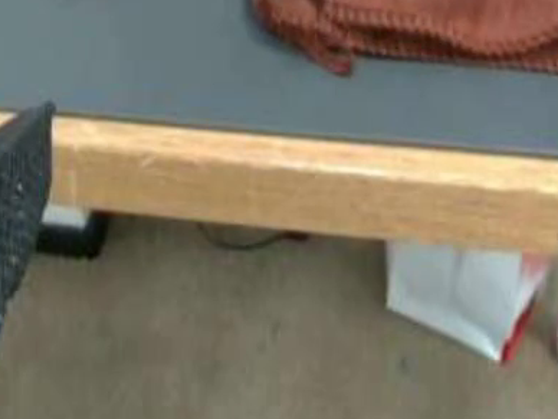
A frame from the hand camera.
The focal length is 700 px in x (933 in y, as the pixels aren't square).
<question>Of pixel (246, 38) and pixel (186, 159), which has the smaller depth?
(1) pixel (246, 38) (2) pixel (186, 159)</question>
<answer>2</answer>
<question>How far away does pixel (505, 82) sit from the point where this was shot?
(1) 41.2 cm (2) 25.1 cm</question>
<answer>2</answer>
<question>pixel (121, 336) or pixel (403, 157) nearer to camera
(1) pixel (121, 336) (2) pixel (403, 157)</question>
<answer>2</answer>
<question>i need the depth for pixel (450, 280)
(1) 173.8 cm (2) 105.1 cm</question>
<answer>2</answer>
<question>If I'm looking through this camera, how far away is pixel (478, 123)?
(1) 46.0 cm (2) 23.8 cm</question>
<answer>2</answer>
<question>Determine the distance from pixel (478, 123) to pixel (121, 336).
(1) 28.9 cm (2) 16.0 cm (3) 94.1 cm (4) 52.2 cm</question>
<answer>3</answer>
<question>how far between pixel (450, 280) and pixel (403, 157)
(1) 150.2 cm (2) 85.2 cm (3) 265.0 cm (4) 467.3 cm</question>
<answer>2</answer>
